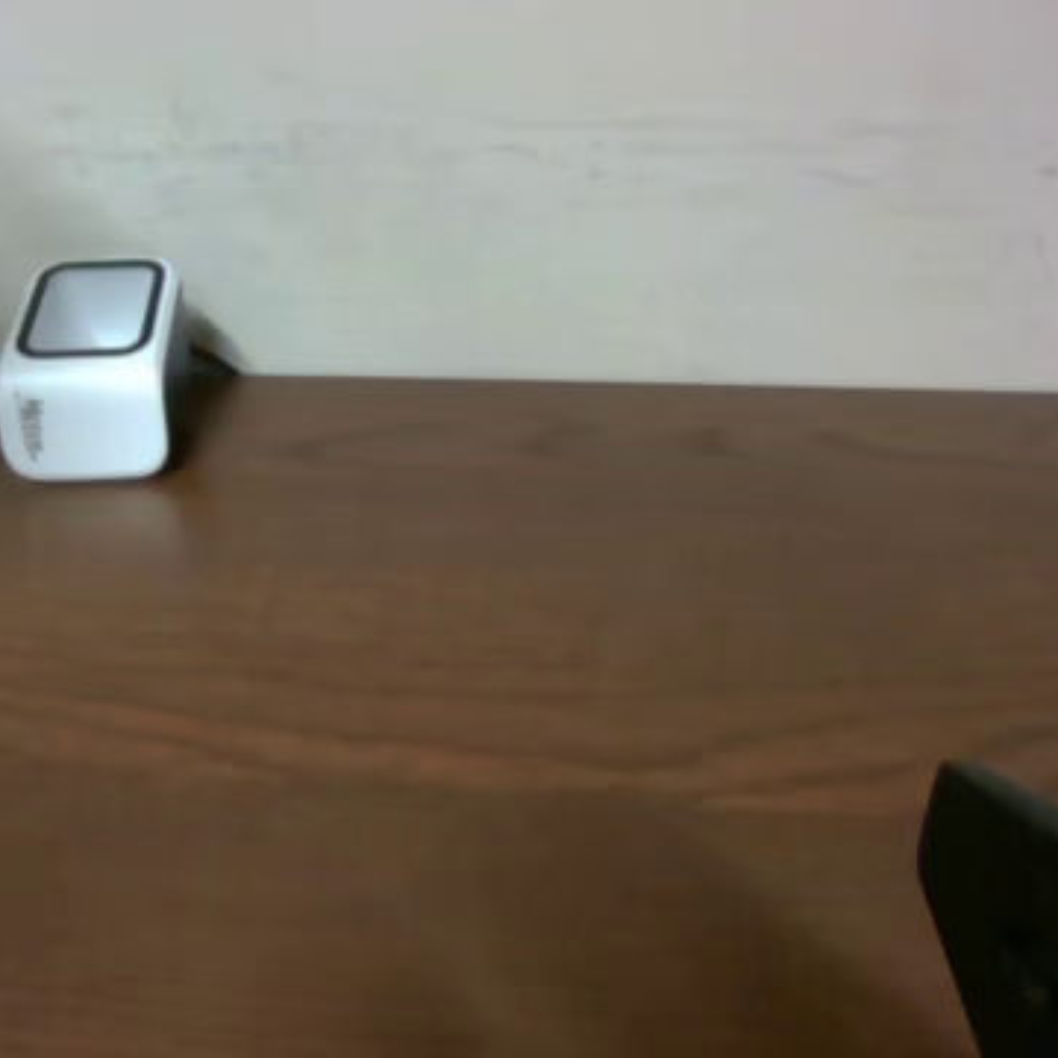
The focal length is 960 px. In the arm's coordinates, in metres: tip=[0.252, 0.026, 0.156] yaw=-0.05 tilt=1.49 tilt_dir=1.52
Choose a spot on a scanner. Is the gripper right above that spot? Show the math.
Scanner: pixel (92, 365)
Going straight down, the gripper lands: below the picture
Offset right in the picture ≈ -0.163 m
Offset up in the picture ≈ 0.383 m
Picture right, in the arm's axes = (cos(yaw), sin(yaw)) = (cos(-0.05), sin(-0.05)) = (0.999, -0.050)
Picture up, in the arm's axes = (-sin(yaw), cos(yaw)) = (0.050, 0.999)
Move = offset right × picture right + offset up × picture up = -0.163 × (0.999, -0.050) + 0.383 × (0.050, 0.999) = (-0.144, 0.391) m
Target = tip + move = (0.252, 0.026) + (-0.144, 0.391) = (0.108, 0.417) m
Length of the move = √((-0.144)² + 0.391²) = 0.417 m
Lined up (within 0.02 m)? 0.417 ≥ 0.02, so no
